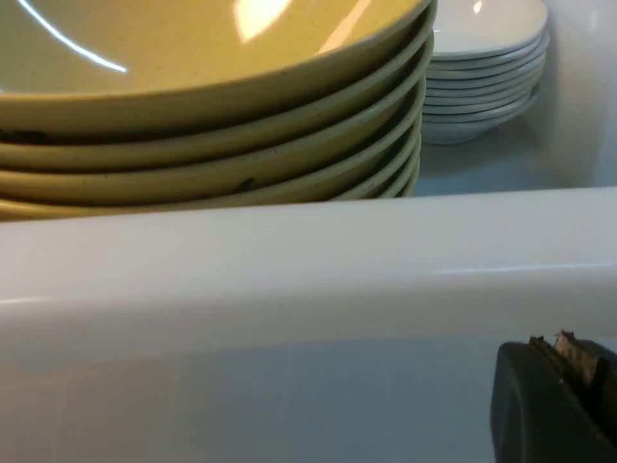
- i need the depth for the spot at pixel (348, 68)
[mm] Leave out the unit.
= 166
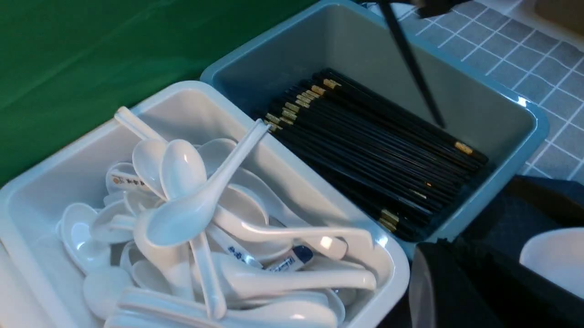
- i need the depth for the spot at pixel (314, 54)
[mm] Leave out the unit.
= 559
